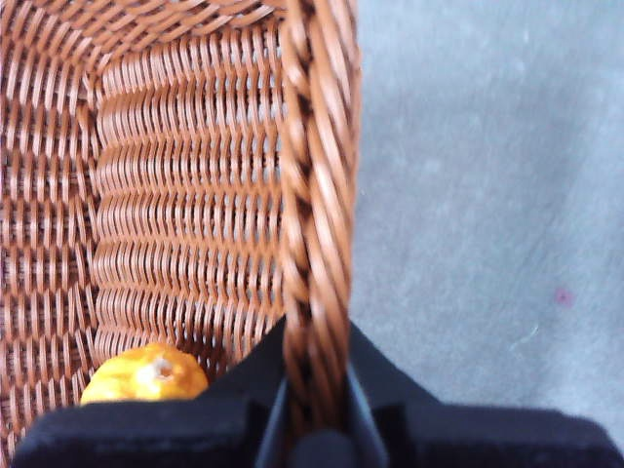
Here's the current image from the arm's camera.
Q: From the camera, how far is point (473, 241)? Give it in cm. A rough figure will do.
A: 31 centimeters.
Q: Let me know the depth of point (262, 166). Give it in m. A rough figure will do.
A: 0.18 meters.
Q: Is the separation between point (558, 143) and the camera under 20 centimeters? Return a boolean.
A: False
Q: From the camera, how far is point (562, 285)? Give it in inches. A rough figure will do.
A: 11 inches.
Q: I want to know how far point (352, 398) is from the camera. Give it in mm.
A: 84 millimeters.
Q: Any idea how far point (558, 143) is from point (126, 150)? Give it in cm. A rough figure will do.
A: 28 centimeters.
